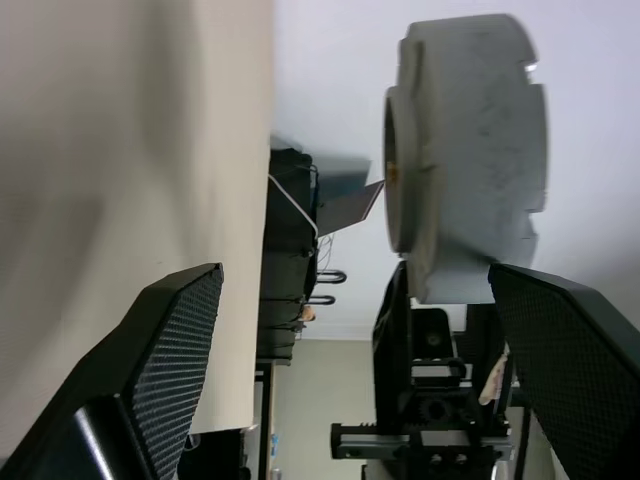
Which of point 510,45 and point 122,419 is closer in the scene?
point 122,419

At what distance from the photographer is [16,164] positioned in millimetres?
86

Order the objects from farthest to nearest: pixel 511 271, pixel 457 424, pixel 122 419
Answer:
pixel 457 424
pixel 511 271
pixel 122 419

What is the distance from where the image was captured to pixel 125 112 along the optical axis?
0.435 ft

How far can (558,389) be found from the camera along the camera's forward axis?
0.073 metres

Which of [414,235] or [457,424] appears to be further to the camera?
[457,424]

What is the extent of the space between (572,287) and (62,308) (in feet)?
0.386

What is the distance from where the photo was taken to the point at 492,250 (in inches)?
3.97

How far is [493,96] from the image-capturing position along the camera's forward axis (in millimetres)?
96

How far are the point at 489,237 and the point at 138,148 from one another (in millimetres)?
122

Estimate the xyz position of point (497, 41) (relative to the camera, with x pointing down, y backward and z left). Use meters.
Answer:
(-0.051, -0.100, -0.047)

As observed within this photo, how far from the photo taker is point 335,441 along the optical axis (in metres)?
0.183

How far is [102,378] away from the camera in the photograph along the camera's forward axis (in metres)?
0.056

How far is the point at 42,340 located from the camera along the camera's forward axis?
9.4 cm

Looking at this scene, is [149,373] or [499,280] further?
[499,280]

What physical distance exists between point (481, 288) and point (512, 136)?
0.132 ft

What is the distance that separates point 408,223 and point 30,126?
0.098 m

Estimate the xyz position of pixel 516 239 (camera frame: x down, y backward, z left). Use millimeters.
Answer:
(0, -100, -51)

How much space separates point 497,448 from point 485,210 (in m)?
0.137

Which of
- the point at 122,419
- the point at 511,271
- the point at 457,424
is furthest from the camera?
the point at 457,424

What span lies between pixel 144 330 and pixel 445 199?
72 mm

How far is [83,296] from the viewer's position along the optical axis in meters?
0.109

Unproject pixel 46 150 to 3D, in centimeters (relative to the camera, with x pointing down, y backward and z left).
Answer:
(-2.1, -9.4, 6.5)
